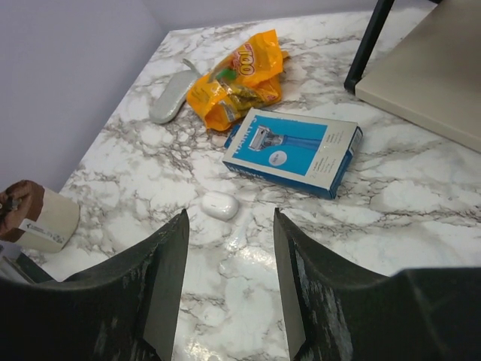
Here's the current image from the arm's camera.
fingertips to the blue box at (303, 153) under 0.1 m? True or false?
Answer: false
